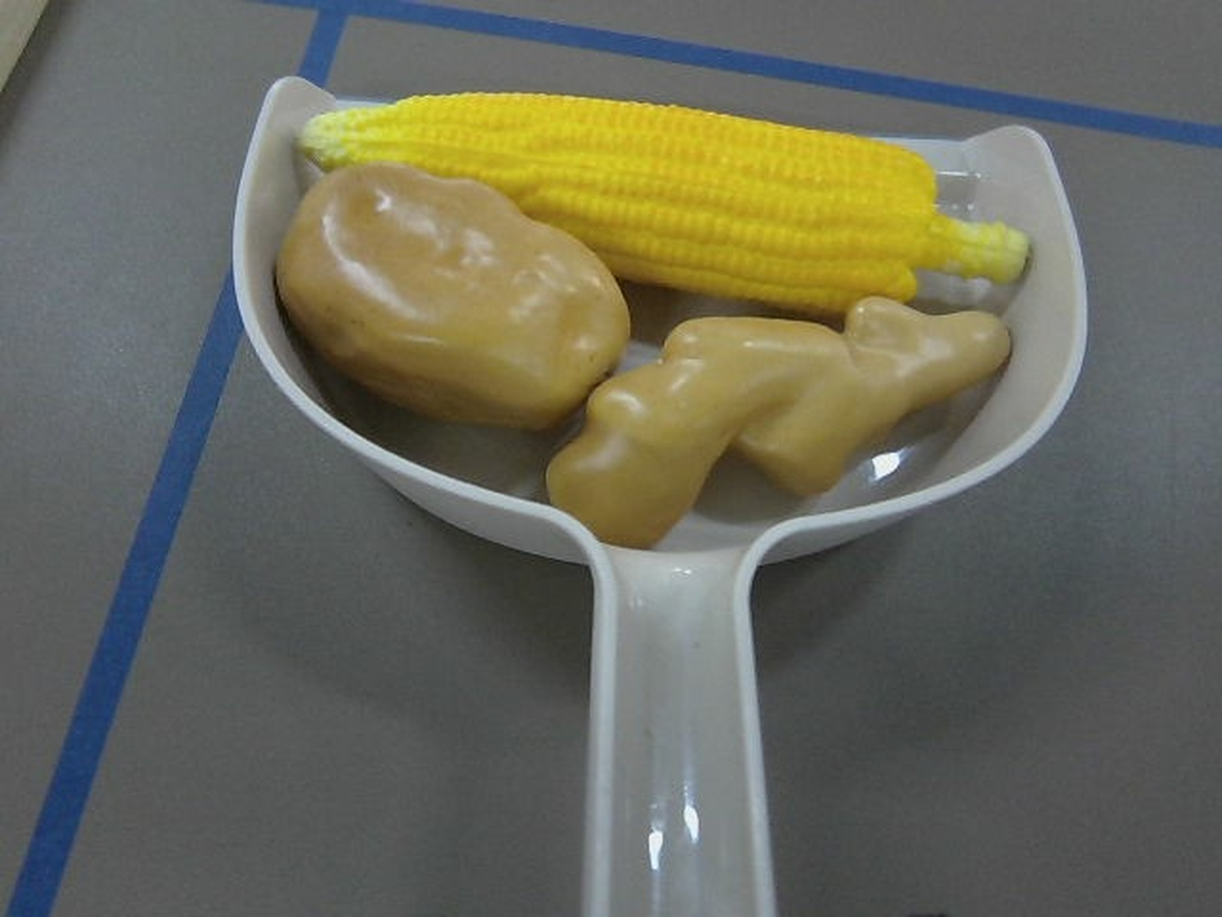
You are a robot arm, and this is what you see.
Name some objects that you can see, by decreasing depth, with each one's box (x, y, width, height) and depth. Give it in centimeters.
1. yellow corn cob: [300, 94, 729, 217]; 22.9 cm
2. tan ginger root: [548, 298, 462, 250]; 21.4 cm

